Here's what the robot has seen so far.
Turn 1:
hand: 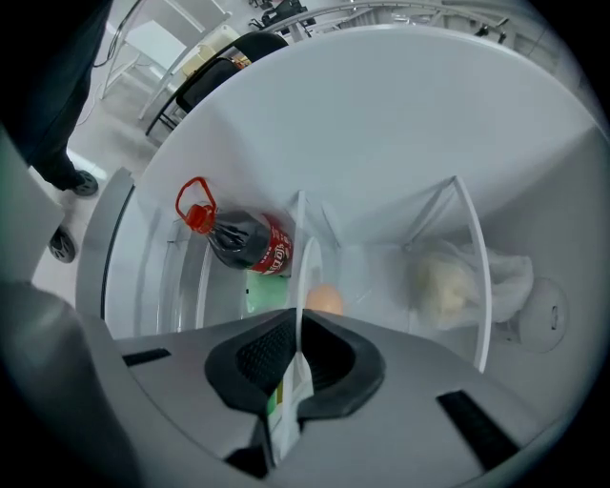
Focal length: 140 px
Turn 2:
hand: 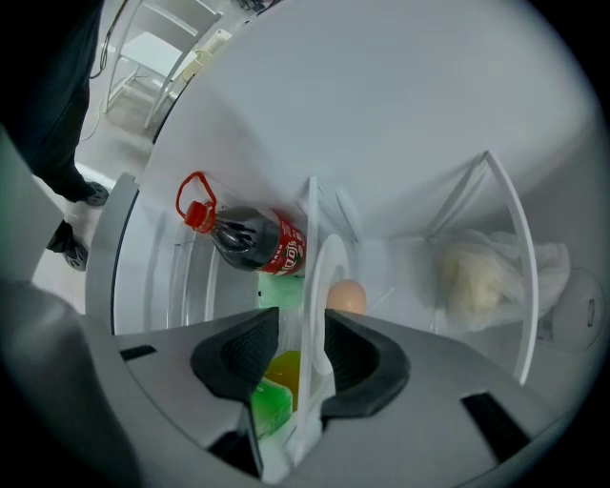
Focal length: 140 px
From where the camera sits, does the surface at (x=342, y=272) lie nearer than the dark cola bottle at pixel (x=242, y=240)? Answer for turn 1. No
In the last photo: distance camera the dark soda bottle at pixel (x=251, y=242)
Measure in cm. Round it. 18 centimetres
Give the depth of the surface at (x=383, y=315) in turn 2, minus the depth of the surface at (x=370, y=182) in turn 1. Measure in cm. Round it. 15 centimetres
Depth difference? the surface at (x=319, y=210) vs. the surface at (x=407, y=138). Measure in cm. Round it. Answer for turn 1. 13 centimetres
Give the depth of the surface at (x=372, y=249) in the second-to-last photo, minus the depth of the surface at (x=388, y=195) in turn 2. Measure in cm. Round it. 21 centimetres
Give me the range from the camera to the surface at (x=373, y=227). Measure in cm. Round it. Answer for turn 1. 28 centimetres
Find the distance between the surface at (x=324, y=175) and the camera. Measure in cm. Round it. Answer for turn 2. 16 centimetres
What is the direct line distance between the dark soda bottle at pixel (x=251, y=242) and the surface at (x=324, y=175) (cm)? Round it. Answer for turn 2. 12 centimetres
